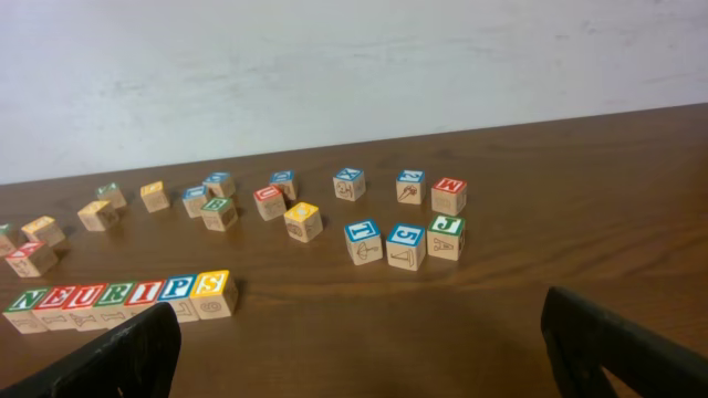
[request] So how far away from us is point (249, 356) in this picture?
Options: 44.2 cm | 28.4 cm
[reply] 28.4 cm
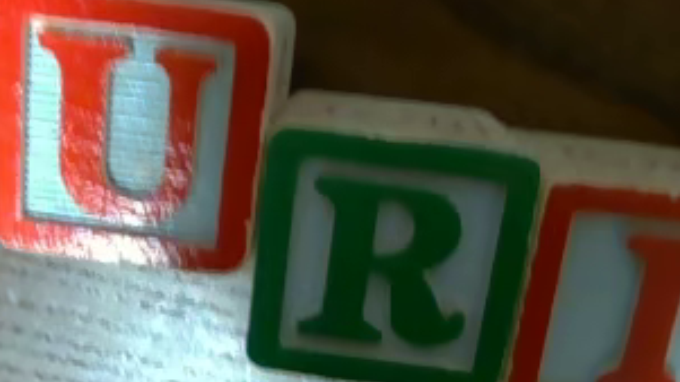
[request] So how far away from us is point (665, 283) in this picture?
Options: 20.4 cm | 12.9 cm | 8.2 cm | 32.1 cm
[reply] 8.2 cm
